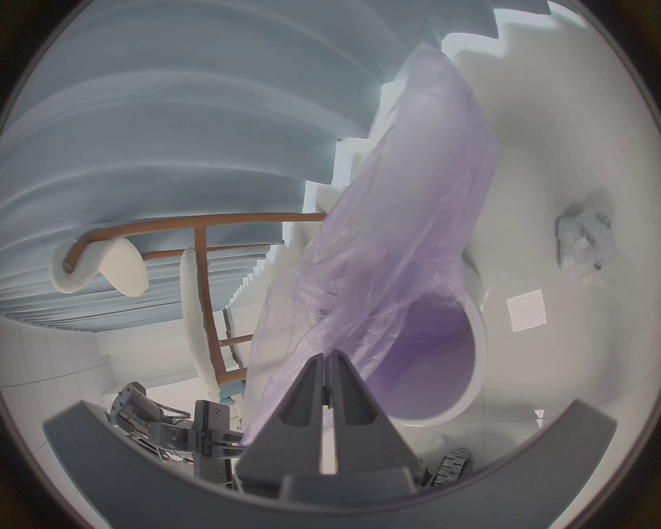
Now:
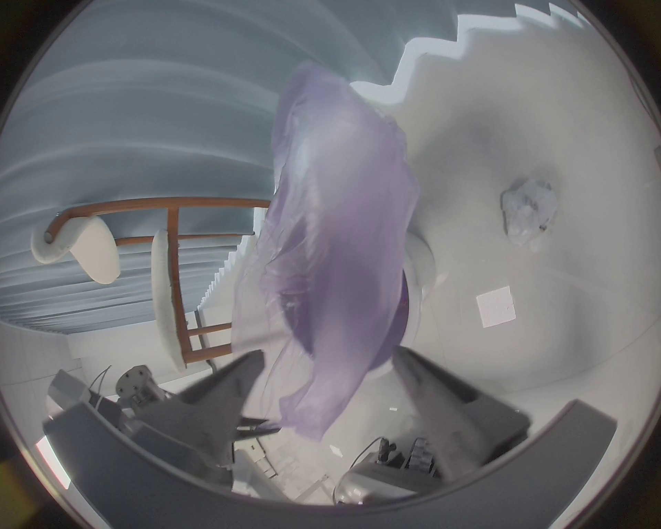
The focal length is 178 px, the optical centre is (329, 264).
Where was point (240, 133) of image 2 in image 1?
[266, 144]
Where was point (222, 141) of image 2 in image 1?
[247, 153]
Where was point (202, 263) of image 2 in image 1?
[230, 270]
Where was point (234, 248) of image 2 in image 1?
[263, 256]
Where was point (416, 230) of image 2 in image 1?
[463, 251]
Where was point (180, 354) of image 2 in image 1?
[215, 378]
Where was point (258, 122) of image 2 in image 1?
[284, 131]
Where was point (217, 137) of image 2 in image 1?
[241, 150]
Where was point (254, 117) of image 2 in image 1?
[280, 125]
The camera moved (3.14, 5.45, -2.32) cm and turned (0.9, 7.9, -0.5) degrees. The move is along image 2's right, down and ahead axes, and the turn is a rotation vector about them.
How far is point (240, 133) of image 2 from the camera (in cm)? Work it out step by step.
Match in image 1: (266, 144)
Lens distortion: too large to triangulate
Depth ≈ 35.7 cm
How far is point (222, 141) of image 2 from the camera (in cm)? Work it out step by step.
Match in image 1: (247, 153)
Lens distortion: too large to triangulate
Depth ≈ 34.1 cm
